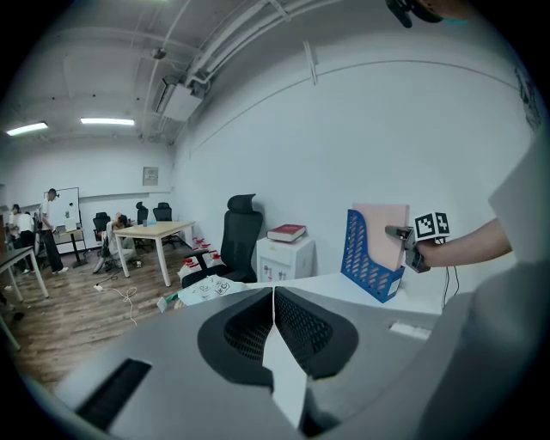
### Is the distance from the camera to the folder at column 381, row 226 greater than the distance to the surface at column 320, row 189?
No

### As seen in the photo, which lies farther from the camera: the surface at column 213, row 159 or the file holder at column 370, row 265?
The surface at column 213, row 159

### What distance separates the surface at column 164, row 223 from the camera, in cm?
205.1 cm

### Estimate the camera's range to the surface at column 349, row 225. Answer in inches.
22.1 in

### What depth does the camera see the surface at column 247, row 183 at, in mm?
1298 mm

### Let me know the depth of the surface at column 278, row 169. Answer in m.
1.054 m

